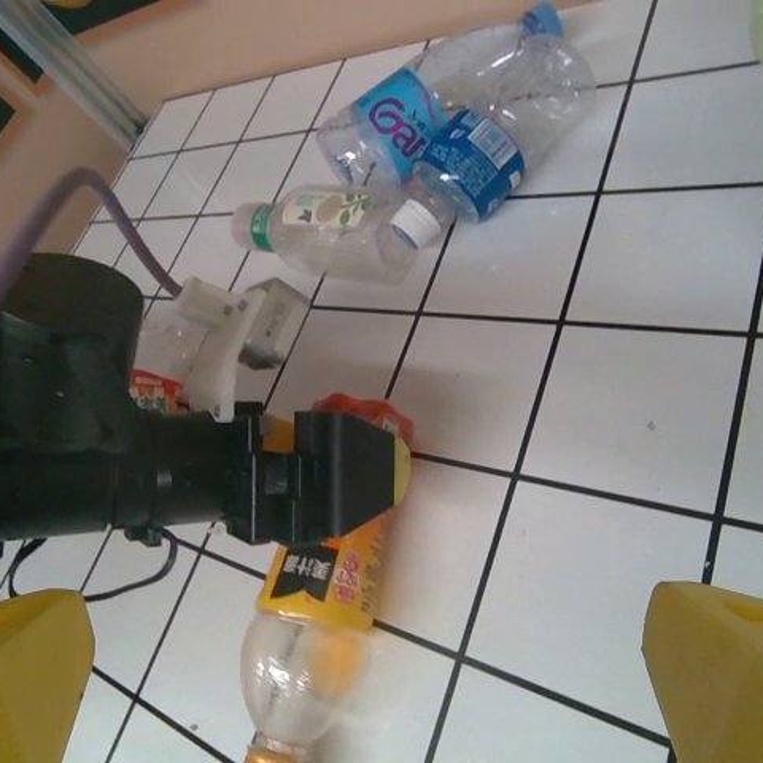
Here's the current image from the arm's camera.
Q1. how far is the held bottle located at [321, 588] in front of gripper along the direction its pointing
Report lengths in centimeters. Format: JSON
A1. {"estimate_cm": 16.7}

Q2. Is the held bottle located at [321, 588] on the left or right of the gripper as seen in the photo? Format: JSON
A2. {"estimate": "left"}

